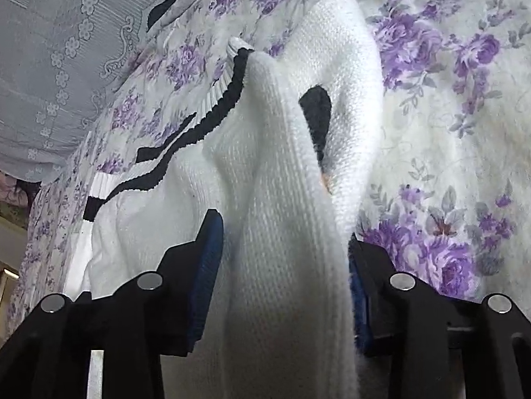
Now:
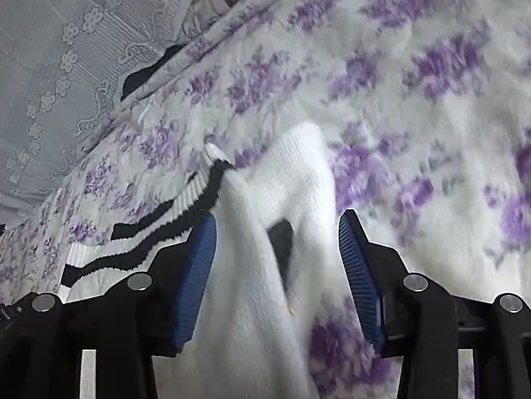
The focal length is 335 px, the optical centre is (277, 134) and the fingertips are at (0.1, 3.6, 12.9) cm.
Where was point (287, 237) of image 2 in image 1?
[323, 107]
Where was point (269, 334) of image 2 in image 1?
[296, 221]
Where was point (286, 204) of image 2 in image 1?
[322, 77]
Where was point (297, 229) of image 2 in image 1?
[336, 100]
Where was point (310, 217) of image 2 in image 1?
[352, 86]
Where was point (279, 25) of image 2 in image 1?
out of view
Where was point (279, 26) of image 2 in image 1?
out of view
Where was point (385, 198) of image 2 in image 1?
[443, 62]
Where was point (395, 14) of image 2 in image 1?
out of view
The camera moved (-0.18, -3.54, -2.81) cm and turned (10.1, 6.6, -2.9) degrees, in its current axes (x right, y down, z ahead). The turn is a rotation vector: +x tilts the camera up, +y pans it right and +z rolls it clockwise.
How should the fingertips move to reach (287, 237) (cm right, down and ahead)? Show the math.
Match in image 1: (323, 107)
Lens distortion: small
With the camera's turn undone = (323, 107) rotated by (-10.1, -6.6, 2.9) degrees = (284, 168)
Disparity in y = 168 - 237 = -69 px
Pixels from centre = 168 - 134 = 34 px
Depth = (focal length * move down - pixels from centre * move ahead) / disparity = (335 * (-3.54) - 34 * (-2.81)) / (-69) = (-1185.9 - (-95.54)) / (-69) = -1090.36 / (-69) = 15.8 cm
Right of the camera = (x - centre x) * depth / focal length = (287 - 277) * 15.8 / 335 = 0.5 cm
Down from the camera = (y - centre y) * depth / focal length = (237 - 134) * 15.8 / 335 = 4.9 cm
From the fingertips = (right, down, depth) - fingertips = (0.5, 4.9, 15.8) - (0.1, 3.6, 12.9) = (0.4, 1.3, 2.9) cm
Is that point where the fingertips would close? no
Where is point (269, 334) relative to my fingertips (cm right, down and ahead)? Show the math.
Match in image 1: (296, 221)
Lens distortion: too large to triangulate
Estimated depth ≈ 10.2 cm
Right of the camera ≈ -0.3 cm
Down from the camera ≈ 7.0 cm
From the fingertips = (right, down, depth) - fingertips = (-0.3, 7.0, 10.2) - (0.1, 3.6, 12.9) = (-0.4, 3.4, -2.7) cm
Is that point where the fingertips would close? no
